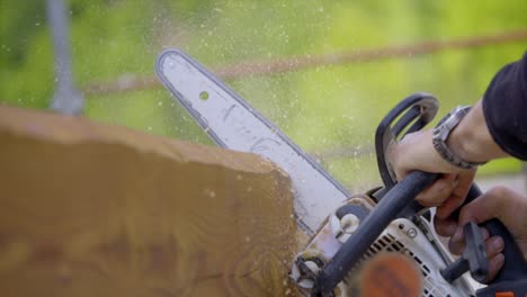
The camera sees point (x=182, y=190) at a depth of 111.5 centimeters.
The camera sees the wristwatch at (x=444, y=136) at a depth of 127.1 centimeters.
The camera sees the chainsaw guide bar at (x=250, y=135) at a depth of 152.3 centimeters.
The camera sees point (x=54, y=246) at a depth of 92.0 centimeters.
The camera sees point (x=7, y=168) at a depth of 89.0 centimeters.
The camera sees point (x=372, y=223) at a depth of 126.1 centimeters.
